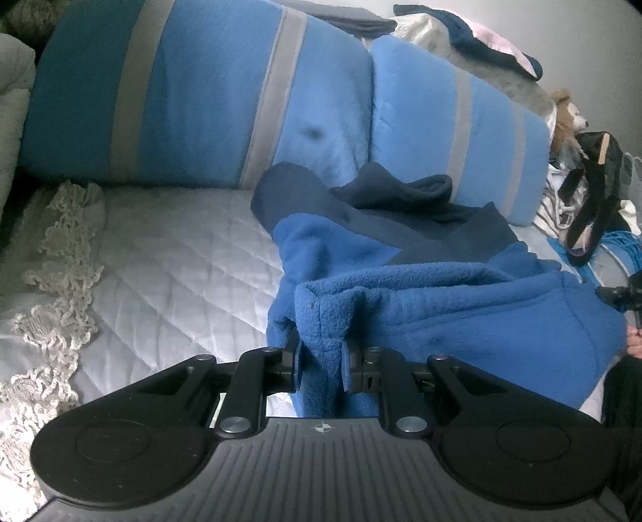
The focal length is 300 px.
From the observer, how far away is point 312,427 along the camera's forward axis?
61 millimetres

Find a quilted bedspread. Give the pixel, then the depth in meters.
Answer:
(168, 264), 0.281 meters

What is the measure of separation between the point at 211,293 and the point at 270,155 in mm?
241

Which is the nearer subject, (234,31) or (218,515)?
(218,515)

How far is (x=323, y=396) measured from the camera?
13.0 centimetres

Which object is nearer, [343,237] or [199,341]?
[199,341]

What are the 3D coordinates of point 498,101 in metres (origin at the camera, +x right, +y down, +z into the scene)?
(0.410, -0.390, 0.522)

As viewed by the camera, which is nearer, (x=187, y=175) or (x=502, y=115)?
(x=187, y=175)

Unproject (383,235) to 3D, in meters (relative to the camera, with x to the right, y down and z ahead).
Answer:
(0.072, -0.040, 0.342)

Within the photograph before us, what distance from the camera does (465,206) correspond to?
570 millimetres

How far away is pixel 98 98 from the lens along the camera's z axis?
0.839 ft

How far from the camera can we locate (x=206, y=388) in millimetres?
80

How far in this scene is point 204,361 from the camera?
0.092 meters

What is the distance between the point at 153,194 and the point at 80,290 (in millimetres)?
205

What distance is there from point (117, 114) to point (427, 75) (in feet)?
1.723

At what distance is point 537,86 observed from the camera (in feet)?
2.015

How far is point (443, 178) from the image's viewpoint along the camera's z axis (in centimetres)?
46.1

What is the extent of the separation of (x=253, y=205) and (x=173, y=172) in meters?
0.132

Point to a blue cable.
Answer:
(624, 243)
